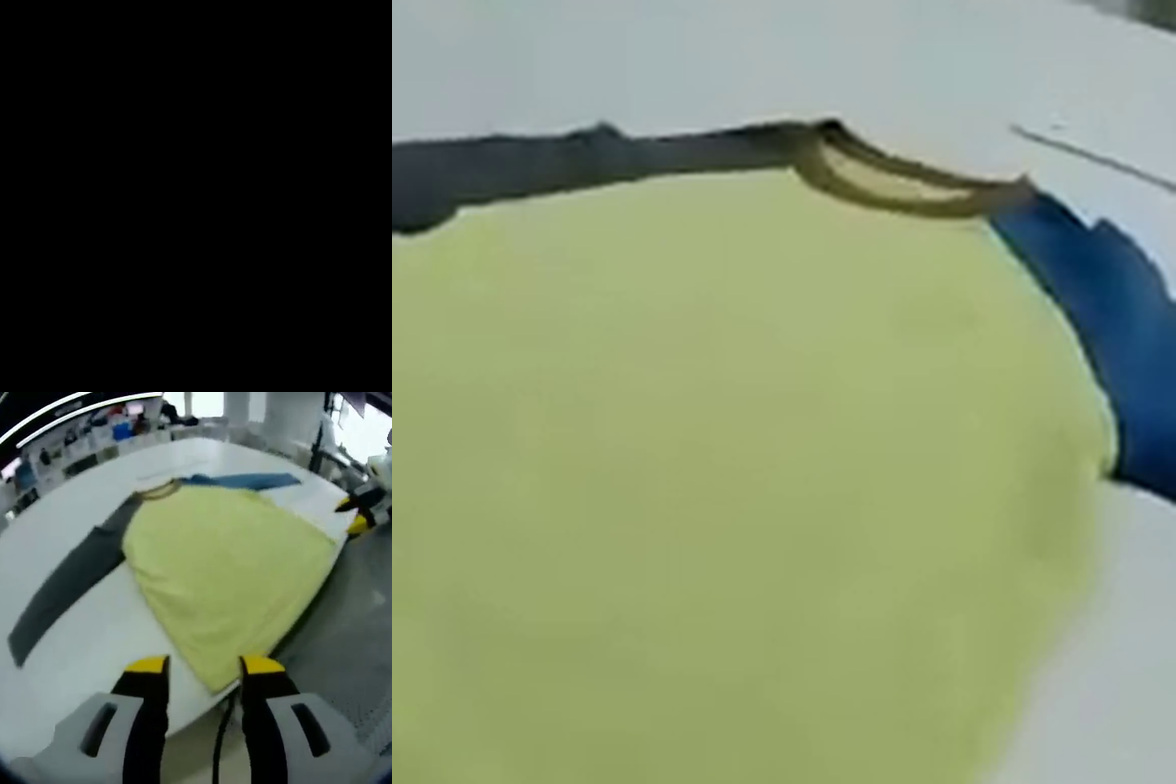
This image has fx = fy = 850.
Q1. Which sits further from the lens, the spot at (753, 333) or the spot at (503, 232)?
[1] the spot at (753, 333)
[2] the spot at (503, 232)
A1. 2

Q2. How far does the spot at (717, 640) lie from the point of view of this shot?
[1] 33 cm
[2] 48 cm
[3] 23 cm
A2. 3

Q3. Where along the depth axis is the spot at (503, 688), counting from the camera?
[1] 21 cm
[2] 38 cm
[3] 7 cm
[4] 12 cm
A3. 1

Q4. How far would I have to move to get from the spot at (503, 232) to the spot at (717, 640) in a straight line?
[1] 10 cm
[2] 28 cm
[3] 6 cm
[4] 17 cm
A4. 2

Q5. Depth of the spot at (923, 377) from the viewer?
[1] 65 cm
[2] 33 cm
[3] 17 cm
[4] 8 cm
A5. 2

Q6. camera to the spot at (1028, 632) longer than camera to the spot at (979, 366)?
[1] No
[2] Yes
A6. 1

